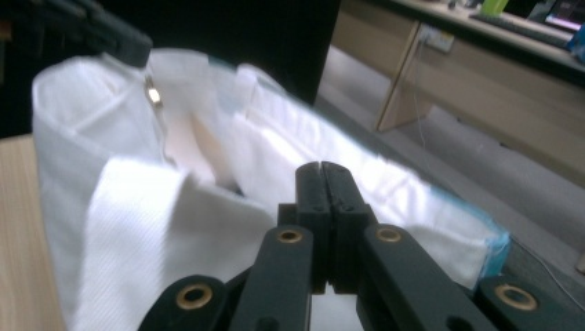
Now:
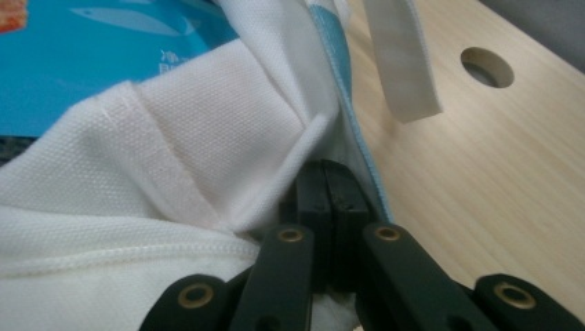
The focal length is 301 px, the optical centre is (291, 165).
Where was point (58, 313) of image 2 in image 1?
out of view
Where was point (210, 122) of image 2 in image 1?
out of view
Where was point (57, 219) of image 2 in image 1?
out of view
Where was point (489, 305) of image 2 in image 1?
on the gripper
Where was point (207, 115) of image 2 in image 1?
out of view
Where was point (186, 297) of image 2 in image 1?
on the gripper
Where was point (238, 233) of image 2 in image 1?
out of view
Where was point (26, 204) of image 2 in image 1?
out of view
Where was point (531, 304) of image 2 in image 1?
on the gripper
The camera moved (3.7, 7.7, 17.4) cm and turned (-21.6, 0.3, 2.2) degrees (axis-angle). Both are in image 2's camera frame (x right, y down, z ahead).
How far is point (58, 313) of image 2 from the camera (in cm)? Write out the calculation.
Same point in image 1: out of view, so can't triangulate
Depth ~ 8.8 cm
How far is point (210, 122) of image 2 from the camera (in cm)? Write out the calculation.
Same point in image 1: out of view, so can't triangulate
Depth ~ 10.7 cm
